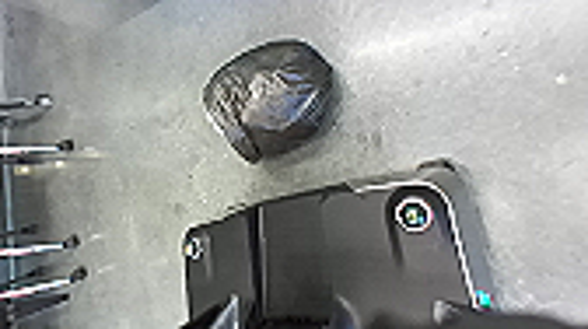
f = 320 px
The trash bag is roughly 32 cm across.
